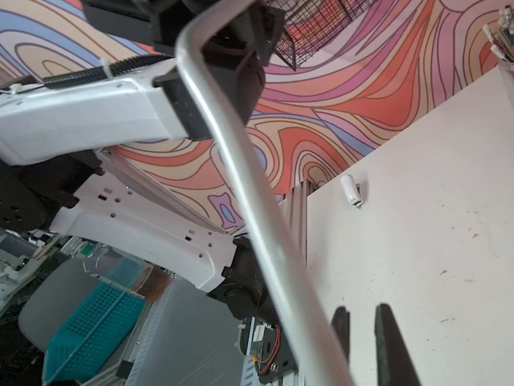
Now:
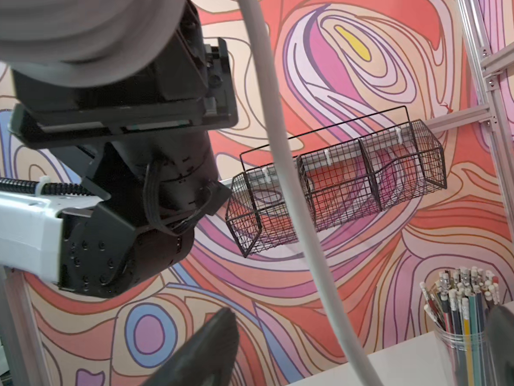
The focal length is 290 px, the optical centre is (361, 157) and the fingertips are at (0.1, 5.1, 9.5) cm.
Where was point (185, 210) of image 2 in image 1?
[250, 44]
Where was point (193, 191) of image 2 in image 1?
[253, 22]
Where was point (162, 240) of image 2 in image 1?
[250, 76]
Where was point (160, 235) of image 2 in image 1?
[250, 70]
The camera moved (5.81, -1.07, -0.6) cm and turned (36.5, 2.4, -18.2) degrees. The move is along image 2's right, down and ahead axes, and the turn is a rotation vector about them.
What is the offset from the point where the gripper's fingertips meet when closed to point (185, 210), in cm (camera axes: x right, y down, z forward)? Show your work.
Same point in image 1: (250, 44)
Lens distortion: small
Without the rotation = (250, 44) rotated by (-36.5, -2.4, 18.2) degrees = (254, 203)
Shift in x = 254 − 185 = 69 px
Pixels from centre = 254 − 361 = -107 px
Depth = (focal length × move right − pixels from centre × move ahead) ÷ shift = (290 × 5.81 − (-107) × (-0.6)) ÷ 69 = (1684.9 − 64.2) ÷ 69 = 1620.7 ÷ 69 = 23.5 cm
Right of the camera ≈ -14.2 cm
Down from the camera ≈ 4.0 cm
Offset = (right, down, depth) − fingertips = (-14.2, 4.0, 23.5) − (0.1, 5.1, 9.5) = (-14.3, -1.1, 14.0) cm
If I closed now, would that point be between the fingertips? no
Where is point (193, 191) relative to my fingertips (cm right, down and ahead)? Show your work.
Same point in image 1: (253, 22)
Lens distortion: small
Without the rotation = (253, 22) rotated by (-36.5, -2.4, 18.2) degrees = (266, 187)
Shift in x = 266 − 193 = 73 px
Pixels from centre = 266 − 361 = -95 px
Depth = (focal length × move right − pixels from centre × move ahead) ÷ shift = (290 × 5.81 − (-95) × (-0.6)) ÷ 73 = (1684.9 − 57) ÷ 73 = 1627.9 ÷ 73 = 22.3 cm
Right of the camera ≈ -12.9 cm
Down from the camera ≈ 2.4 cm
Offset = (right, down, depth) − fingertips = (-12.9, 2.4, 22.3) − (0.1, 5.1, 9.5) = (-13.0, -2.7, 12.8) cm
If I closed now, would that point be between the fingertips? no
